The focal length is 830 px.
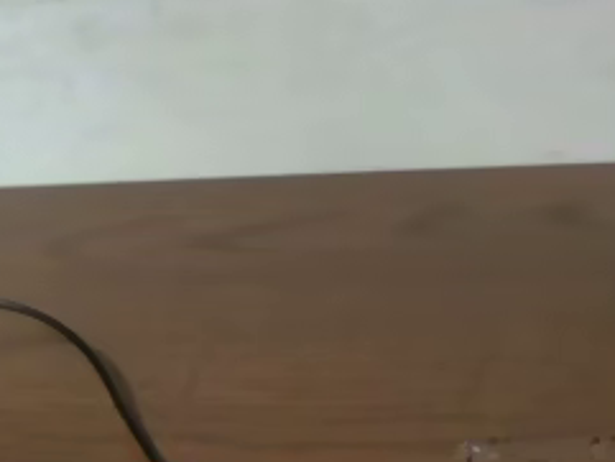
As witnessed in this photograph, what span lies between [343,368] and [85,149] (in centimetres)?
31.2

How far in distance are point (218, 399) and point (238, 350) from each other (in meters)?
0.039

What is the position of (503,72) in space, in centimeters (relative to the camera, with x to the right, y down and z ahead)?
(13.1, -10.5, 57.1)

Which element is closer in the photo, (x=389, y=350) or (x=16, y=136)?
(x=389, y=350)

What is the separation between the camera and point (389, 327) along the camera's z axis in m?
0.431

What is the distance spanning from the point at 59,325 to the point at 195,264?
92 millimetres

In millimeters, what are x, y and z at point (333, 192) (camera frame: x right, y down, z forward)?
(17, -26, 586)

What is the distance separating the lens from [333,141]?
0.599 meters

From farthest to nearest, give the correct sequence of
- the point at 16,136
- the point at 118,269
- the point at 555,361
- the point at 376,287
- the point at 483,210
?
the point at 16,136, the point at 483,210, the point at 118,269, the point at 376,287, the point at 555,361

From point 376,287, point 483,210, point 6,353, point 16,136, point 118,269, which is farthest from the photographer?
point 16,136

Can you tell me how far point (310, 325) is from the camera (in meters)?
0.438

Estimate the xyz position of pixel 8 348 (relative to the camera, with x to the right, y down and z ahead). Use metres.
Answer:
(-0.161, 0.063, 0.437)

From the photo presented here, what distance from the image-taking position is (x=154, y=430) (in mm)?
370

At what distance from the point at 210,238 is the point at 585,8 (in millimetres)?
282

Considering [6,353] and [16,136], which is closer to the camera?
[6,353]

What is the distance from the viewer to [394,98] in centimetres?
58.3

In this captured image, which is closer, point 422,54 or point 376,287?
point 376,287

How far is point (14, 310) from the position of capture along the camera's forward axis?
0.473 meters

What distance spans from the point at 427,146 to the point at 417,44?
0.072 m

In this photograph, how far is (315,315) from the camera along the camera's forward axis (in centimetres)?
44.5

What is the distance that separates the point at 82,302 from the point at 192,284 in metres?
0.065

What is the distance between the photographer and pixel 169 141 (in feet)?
1.998

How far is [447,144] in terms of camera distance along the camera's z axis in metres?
0.594
